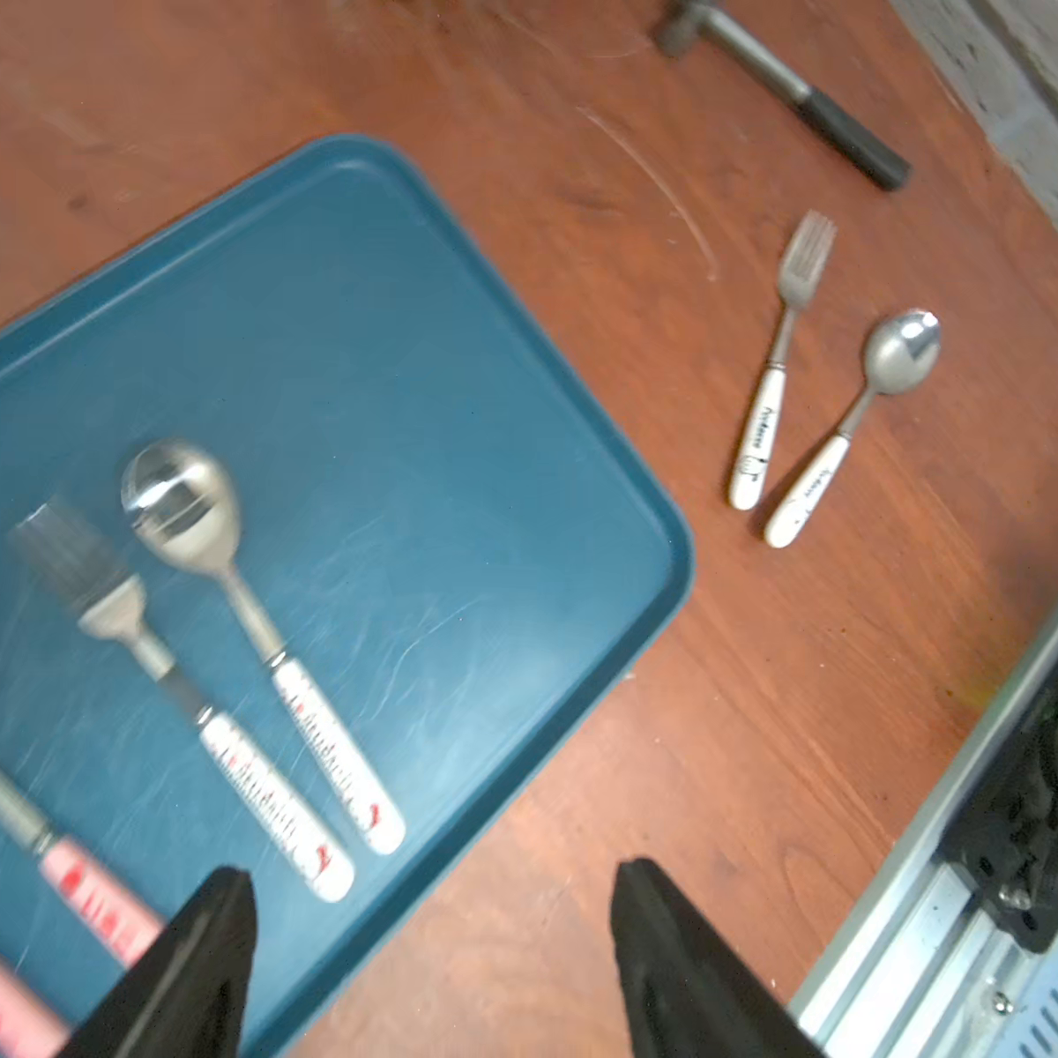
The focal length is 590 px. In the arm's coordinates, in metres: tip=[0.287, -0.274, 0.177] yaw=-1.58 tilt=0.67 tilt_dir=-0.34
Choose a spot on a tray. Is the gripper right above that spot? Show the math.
Tray: at (466, 548)
Spot straight below the gripper: (346, 734)
Offset right in the image ≈ 0.054 m
Offset up in the image ≈ 0.076 m
Image right, in the arm's axes = (cos(yaw), sin(yaw)) = (cos(-1.58), sin(-1.58)) = (-0.009, -1.000)
Image up, in the arm's axes = (-sin(yaw), cos(yaw)) = (1.000, -0.009)
Move = offset right · image right + offset up · image up = 0.054 · (-0.009, -1.000) + 0.076 · (1.000, -0.009) = (0.076, -0.055) m
Goal = tip + move = (0.287, -0.274) + (0.076, -0.055) = (0.363, -0.329) m
Distance to move = √(0.076² + (-0.055)²) = 0.094 m
Lined up (within 0.02 m)? 0.094 ≥ 0.02, so no
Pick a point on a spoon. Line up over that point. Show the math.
Spoon: at (902, 350)
Spot straight below the gripper: (346, 734)
Offset right in the image ≈ 0.316 m
Offset up in the image ≈ 0.191 m
Image right, in the arm's axes = (cos(yaw), sin(yaw)) = (cos(-1.58), sin(-1.58)) = (-0.009, -1.000)
Image up, in the arm's axes = (-sin(yaw), cos(yaw)) = (1.000, -0.009)
Move = offset right · image right + offset up · image up = 0.316 · (-0.009, -1.000) + 0.191 · (1.000, -0.009) = (0.188, -0.318) m
Goal = tip + move = (0.287, -0.274) + (0.188, -0.318) = (0.475, -0.592) m
Distance to move = √(0.188² + (-0.318)²) = 0.369 m
Lined up to begin with (within 0.02 m)? 0.369 ≥ 0.02, so no
